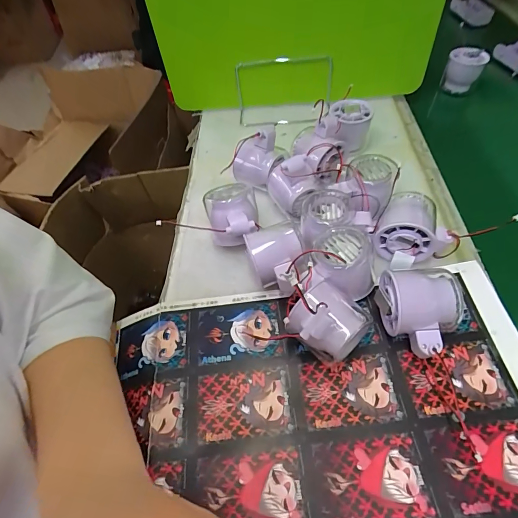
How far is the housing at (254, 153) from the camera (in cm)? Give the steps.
Endpoints: (263, 126), (263, 187)
Real size ≈ 8.1 cm
Size in pixels = 187 − 126 = 61 px
Focal length ≈ 340 px
Depth = focal length × real size / size in pixels = 340 × 8.1 / 61 = 45.1 cm
